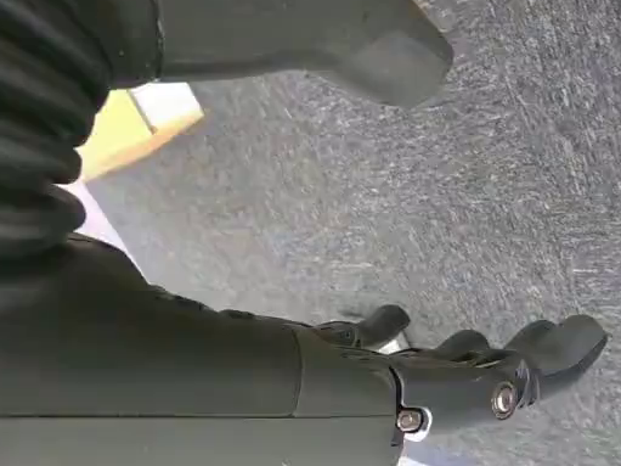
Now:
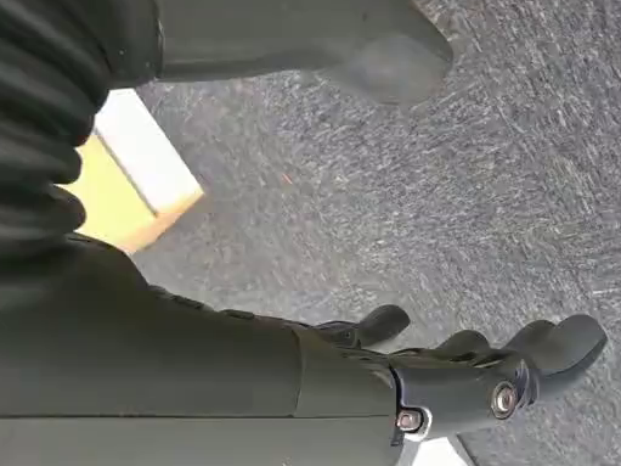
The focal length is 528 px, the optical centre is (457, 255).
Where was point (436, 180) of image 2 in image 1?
[436, 139]
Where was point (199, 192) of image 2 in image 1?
[199, 114]
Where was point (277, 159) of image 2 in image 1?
[280, 93]
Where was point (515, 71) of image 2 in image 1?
[526, 43]
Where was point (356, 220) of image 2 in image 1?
[352, 165]
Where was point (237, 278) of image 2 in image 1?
[229, 203]
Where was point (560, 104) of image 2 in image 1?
[566, 83]
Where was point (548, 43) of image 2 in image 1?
[562, 20]
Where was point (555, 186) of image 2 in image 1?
[551, 163]
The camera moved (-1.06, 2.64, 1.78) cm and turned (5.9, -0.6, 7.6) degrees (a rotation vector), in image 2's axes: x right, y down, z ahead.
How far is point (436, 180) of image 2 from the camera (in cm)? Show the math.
Same point in image 1: (436, 139)
Lens distortion: small
Without the rotation = (436, 139) rotated by (-5.9, 0.6, -7.6) degrees = (430, 198)
Parallax in y = 198 - 180 = 18 px
Pixels from centre = 198 - 255 = -57 px
Depth = (focal length * move down - pixels from centre * move ahead) / parallax = (528 * 2.64 - (-57) * 1.78) / 18 = (1393.92 - (-101.46)) / 18 = 1495.38 / 18 = 83.1 cm
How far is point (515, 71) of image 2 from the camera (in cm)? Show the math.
Same point in image 1: (526, 43)
Lens distortion: small
Without the rotation = (526, 43) rotated by (-5.9, 0.6, -7.6) degrees = (505, 96)
Parallax in y = 96 - 71 = 25 px
Pixels from centre = 96 - 255 = -159 px
Depth = (focal length * move down - pixels from centre * move ahead) / parallax = (528 * 2.64 - (-159) * 1.78) / 25 = (1393.92 - (-283.02)) / 25 = 1676.94 / 25 = 67.1 cm
